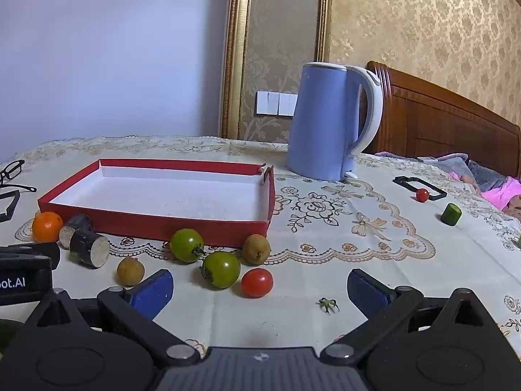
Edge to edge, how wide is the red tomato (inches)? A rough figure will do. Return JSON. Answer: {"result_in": 1}
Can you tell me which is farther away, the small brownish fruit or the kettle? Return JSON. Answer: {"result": "kettle"}
